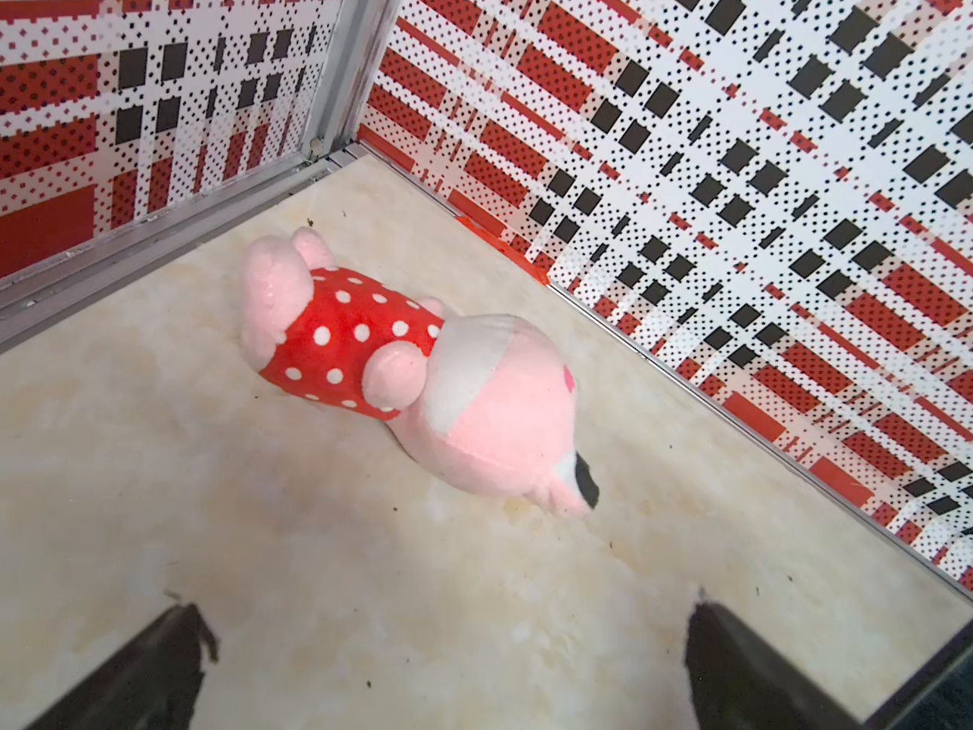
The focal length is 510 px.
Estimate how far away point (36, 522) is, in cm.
19.5
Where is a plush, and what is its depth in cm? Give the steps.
Position in the image: (466, 382)
Edges: (242, 297), (573, 439)
Size in the image = sqrt((573 - 242)**2 + (439 - 297)**2) = 360 px
Actual size ~ 17.1 cm
Depth = focal length * actual size / size in the image = 510 * 17.1 / 360 = 24.2 cm
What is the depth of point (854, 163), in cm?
40.9
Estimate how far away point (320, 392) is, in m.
0.25
